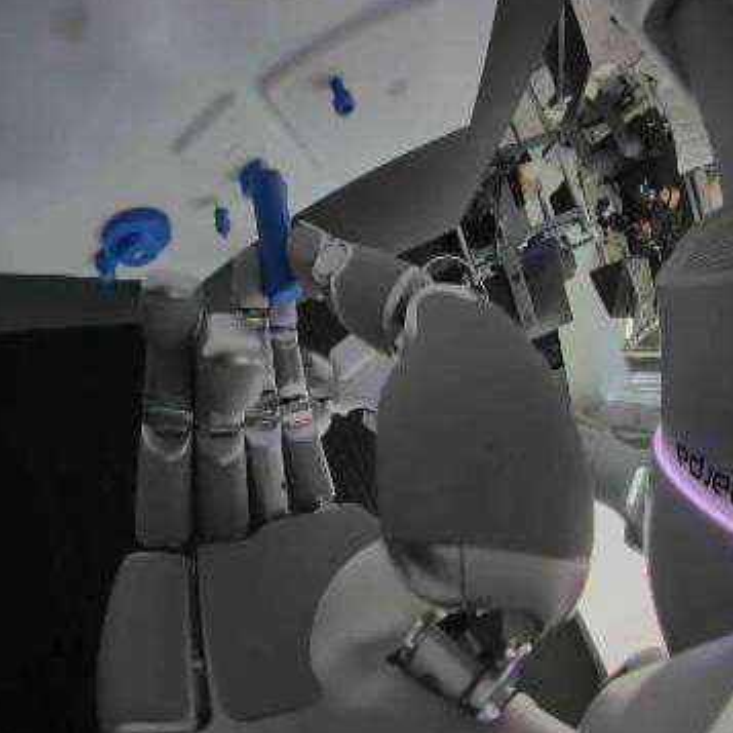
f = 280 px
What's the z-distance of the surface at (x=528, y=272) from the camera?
1177 millimetres
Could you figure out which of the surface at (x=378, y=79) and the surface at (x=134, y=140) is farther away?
The surface at (x=378, y=79)
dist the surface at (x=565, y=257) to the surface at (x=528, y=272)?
220 millimetres
